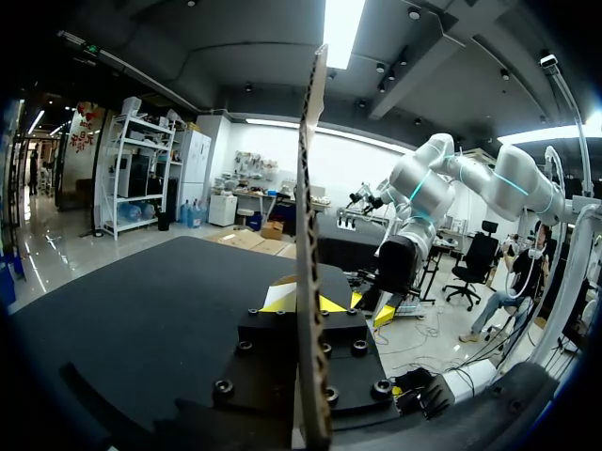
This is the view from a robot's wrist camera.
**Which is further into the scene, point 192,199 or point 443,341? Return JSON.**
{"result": "point 192,199"}

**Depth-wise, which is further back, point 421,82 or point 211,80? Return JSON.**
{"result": "point 211,80"}

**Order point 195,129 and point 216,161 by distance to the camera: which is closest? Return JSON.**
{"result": "point 195,129"}

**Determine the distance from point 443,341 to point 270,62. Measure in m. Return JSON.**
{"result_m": 4.85}

